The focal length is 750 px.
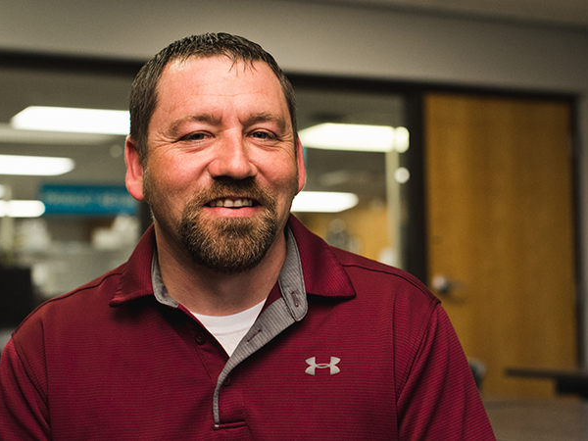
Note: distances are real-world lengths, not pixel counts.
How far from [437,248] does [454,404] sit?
3275 millimetres

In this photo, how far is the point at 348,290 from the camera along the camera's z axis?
117 centimetres

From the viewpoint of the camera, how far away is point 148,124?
1.24 m

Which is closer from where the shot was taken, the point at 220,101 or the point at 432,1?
the point at 220,101

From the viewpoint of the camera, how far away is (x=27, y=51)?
3.61 m

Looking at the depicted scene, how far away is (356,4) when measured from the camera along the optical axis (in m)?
4.08

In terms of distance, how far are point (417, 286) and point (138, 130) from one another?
0.53 metres

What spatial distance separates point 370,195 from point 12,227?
1.93 m

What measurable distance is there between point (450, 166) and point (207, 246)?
3.39 m

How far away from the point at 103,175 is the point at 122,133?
23 centimetres

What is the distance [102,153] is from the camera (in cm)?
386

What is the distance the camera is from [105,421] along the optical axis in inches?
42.4

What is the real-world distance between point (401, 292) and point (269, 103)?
1.19 ft

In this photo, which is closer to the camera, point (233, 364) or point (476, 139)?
point (233, 364)

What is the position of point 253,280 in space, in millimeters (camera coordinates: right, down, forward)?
(-65, 97, 1214)

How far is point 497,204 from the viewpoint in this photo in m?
4.45

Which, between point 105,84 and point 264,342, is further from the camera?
point 105,84

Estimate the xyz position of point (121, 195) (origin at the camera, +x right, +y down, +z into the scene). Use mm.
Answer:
(-882, -128, 3896)

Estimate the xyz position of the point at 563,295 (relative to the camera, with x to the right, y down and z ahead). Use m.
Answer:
(1.66, 0.46, 4.60)

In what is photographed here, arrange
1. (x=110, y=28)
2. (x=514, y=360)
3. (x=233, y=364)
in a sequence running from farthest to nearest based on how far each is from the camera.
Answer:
(x=514, y=360)
(x=110, y=28)
(x=233, y=364)

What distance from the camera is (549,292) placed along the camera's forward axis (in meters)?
4.56

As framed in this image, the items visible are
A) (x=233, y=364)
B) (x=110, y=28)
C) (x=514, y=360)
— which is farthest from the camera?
(x=514, y=360)

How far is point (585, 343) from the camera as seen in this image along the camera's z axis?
15.2ft
